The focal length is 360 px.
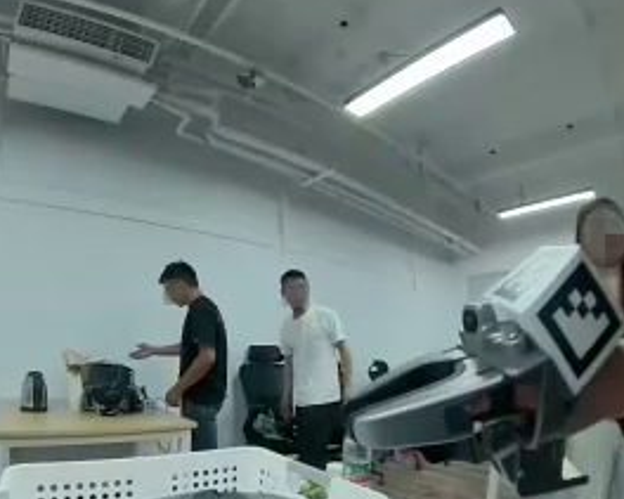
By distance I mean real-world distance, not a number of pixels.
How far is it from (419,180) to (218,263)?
3295 millimetres

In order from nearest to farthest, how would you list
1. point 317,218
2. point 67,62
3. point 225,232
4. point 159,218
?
point 67,62, point 159,218, point 225,232, point 317,218

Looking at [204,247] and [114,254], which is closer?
[114,254]

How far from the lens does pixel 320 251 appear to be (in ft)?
12.828

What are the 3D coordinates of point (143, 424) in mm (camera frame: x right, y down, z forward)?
(-804, 857, 1471)

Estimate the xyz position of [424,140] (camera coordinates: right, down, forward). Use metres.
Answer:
(1.375, -1.320, 4.459)

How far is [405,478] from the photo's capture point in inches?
112.07

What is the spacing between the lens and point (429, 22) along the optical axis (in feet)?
9.217

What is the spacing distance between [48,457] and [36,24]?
2.828 m

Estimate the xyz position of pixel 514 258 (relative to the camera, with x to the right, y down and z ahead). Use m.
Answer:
(3.098, 0.066, 5.453)

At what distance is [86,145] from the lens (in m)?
2.413

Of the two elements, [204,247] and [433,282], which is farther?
[433,282]

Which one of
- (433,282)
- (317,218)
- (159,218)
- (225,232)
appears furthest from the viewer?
(433,282)

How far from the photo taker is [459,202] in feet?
18.479

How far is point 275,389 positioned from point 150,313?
132.8 cm

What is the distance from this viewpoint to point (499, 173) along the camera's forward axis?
4.881 metres

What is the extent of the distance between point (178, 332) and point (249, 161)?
1.837 metres

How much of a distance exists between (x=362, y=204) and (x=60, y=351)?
326.4 centimetres

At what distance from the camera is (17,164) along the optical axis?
2009 mm

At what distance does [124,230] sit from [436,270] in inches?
185.25

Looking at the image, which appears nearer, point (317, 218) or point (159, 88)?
point (159, 88)

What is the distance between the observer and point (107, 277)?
2.308m

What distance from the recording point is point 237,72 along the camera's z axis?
2940 millimetres
